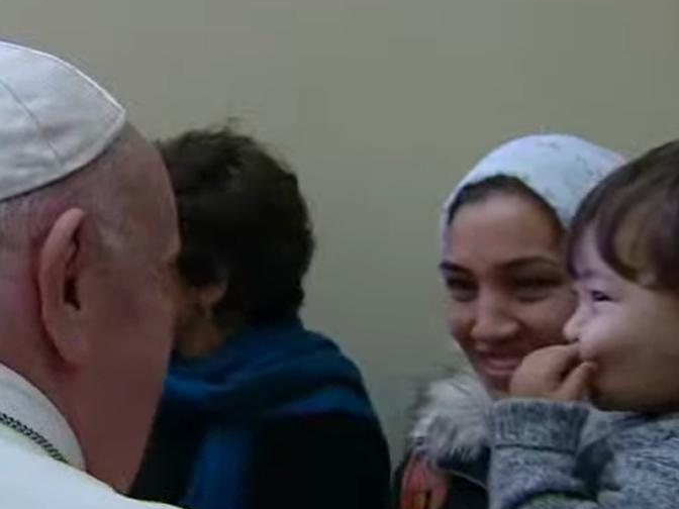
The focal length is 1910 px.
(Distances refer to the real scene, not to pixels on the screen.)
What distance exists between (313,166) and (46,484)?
5.85 feet

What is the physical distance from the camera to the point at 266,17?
2.87 metres

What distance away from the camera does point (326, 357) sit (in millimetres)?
2460

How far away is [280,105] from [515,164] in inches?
30.0

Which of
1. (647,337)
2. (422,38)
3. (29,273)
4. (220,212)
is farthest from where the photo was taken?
(422,38)

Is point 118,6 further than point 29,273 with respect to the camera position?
Yes

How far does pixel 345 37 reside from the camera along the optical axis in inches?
112

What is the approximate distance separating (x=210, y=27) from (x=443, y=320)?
56 cm

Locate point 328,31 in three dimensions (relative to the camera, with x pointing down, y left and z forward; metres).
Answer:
(-0.33, 0.02, 2.85)

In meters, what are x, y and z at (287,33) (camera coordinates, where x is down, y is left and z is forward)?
(-0.33, 0.08, 2.86)

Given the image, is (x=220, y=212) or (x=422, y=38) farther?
(x=422, y=38)

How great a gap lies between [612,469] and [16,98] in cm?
65

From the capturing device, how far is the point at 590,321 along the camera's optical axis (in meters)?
1.68

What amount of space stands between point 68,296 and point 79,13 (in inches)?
68.5

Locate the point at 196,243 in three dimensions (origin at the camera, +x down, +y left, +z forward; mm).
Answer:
(-13, 181, 2409)

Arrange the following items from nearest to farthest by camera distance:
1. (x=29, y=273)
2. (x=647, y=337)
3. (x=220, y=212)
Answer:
(x=29, y=273)
(x=647, y=337)
(x=220, y=212)

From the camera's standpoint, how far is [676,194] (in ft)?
5.38

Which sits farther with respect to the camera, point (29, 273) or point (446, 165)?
point (446, 165)

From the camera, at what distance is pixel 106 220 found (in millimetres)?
1217

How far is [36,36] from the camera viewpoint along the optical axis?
2.88m

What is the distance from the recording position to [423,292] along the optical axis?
2881 millimetres

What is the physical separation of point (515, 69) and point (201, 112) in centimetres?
48

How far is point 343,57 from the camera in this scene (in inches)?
112
